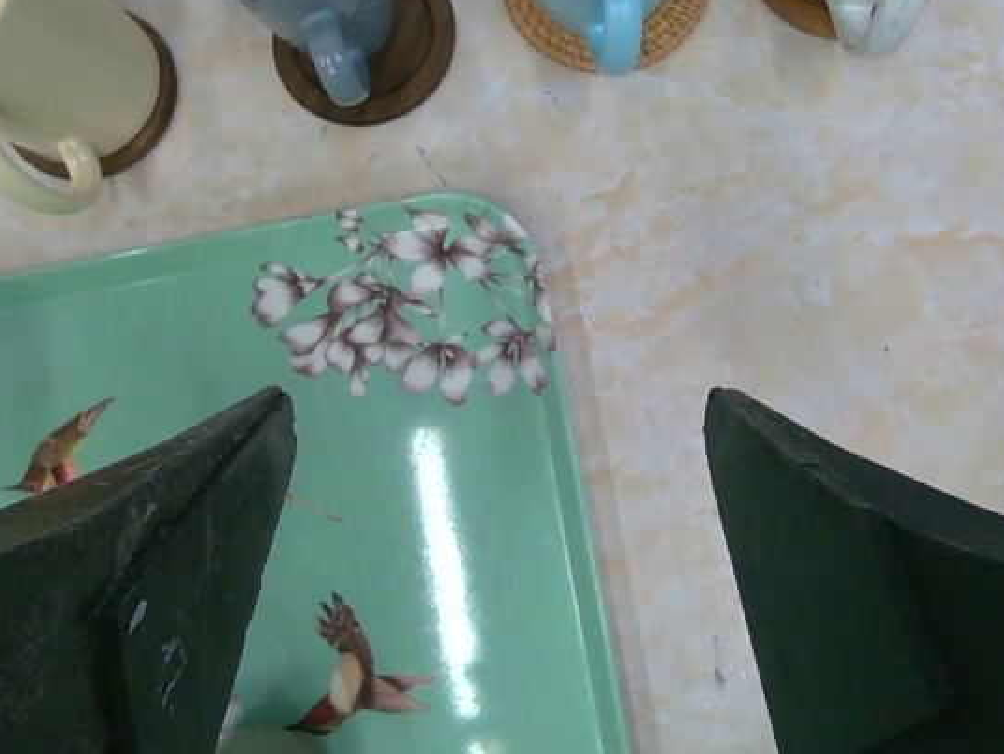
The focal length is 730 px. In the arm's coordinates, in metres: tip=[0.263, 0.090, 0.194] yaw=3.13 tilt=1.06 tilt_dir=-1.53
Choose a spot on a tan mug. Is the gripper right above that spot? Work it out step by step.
Tan mug: at (38, 64)
Where the gripper would land: (545, 433)
Offset right in the picture ≈ -0.193 m
Offset up in the picture ≈ 0.140 m
Picture right, in the arm's axes = (cos(yaw), sin(yaw)) = (cos(3.13), sin(3.13)) = (-1.000, 0.012)
Picture up, in the arm's axes = (-sin(yaw), cos(yaw)) = (-0.012, -1.000)
Move = offset right · picture right + offset up · picture up = -0.193 · (-1.000, 0.012) + 0.140 · (-0.012, -1.000) = (0.191, -0.142) m
New position = tip + move = (0.263, 0.090) + (0.191, -0.142) = (0.454, -0.052) m
Distance to move = √(0.191² + (-0.142)²) = 0.238 m
Lined up (within 0.02 m)? 0.238 ≥ 0.02, so no
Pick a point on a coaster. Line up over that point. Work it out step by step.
Coaster: at (411, 64)
Where the gripper would land: (545, 433)
Offset right in the picture ≈ -0.063 m
Offset up in the picture ≈ 0.173 m
Picture right, in the arm's axes = (cos(yaw), sin(yaw)) = (cos(3.13), sin(3.13)) = (-1.000, 0.012)
Picture up, in the arm's axes = (-sin(yaw), cos(yaw)) = (-0.012, -1.000)
Move = offset right · picture right + offset up · picture up = -0.063 · (-1.000, 0.012) + 0.173 · (-0.012, -1.000) = (0.061, -0.174) m
New position = tip + move = (0.263, 0.090) + (0.061, -0.174) = (0.324, -0.084) m
Distance to move = √(0.061² + (-0.174)²) = 0.184 m
Lined up to begin with (within 0.02 m)? 0.184 ≥ 0.02, so no
